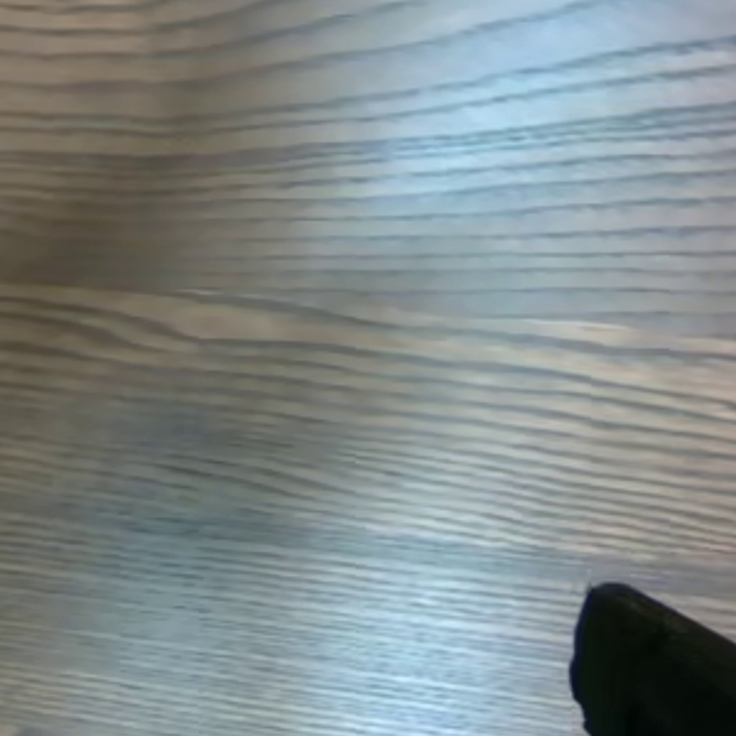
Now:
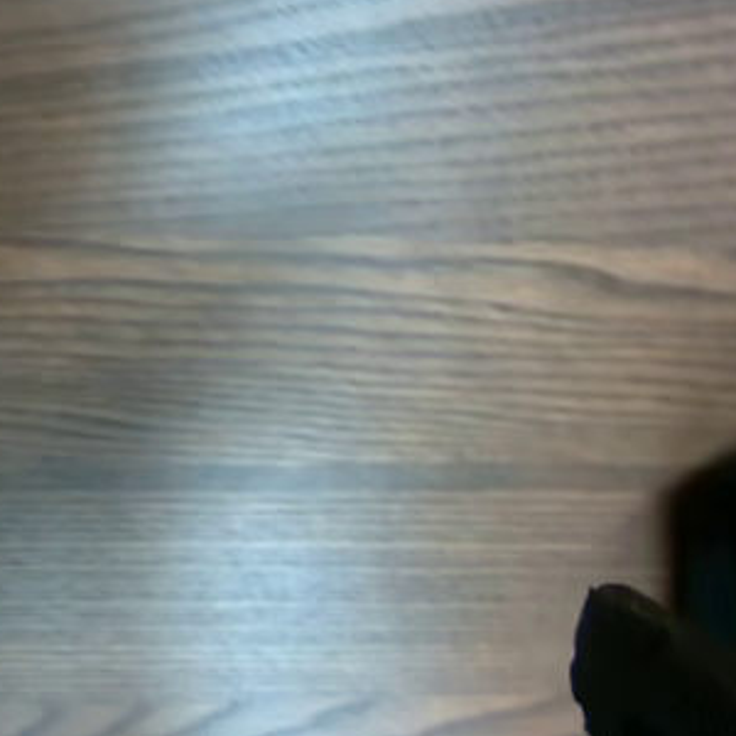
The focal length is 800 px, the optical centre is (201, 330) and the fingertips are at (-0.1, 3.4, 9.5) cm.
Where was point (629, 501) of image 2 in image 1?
out of view
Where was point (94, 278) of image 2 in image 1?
[308, 343]
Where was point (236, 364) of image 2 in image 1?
[442, 438]
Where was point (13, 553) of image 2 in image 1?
[199, 599]
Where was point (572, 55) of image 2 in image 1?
out of view
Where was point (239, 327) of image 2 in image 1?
[449, 402]
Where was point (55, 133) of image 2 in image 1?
[286, 203]
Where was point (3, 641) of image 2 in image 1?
[181, 684]
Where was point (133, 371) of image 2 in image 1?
[338, 435]
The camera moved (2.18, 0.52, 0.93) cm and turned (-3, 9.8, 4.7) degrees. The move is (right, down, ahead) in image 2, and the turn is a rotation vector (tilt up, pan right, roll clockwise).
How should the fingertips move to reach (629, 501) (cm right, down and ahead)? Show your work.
Match in image 1: out of view, so can't triangulate
Depth by eye ≈ 26.8 cm
Right of the camera ≈ 14.5 cm
Down from the camera ≈ 5.8 cm
Offset = (right, down, depth) - fingertips = (14.5, 5.8, 26.8) - (-0.1, 3.4, 9.5) = (14.6, 2.4, 17.3) cm
Between the fingers? no
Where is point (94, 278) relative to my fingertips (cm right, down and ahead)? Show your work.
Match in image 1: (308, 343)
Lens distortion: small
Without the rotation = (308, 343) rotated by (3, -9.8, -4.7) degrees = (170, 298)
Parallax in x = 170 - 94 = 76 px
Pixels from centre = 170 - 201 = -31 px
Depth = (focal length · move right - pixels from centre · move ahead) / parallax = (800 · 2.18 - (-31) · 0.93) / 76 = (1744 - (-28.83)) / 76 = 1772.83 / 76 = 23.3 cm
Right of the camera = (x - centre x) · depth / focal length = (94 - 201) · 23.3 / 800 = -3.1 cm
Down from the camera = (y - centre y) · depth / focal length = (278 - 330) · 23.3 / 800 = -1.5 cm
Offset = (right, down, depth) - fingertips = (-3.1, -1.5, 23.3) - (-0.1, 3.4, 9.5) = (-3.0, -4.9, 13.8) cm
Between the fingers? no
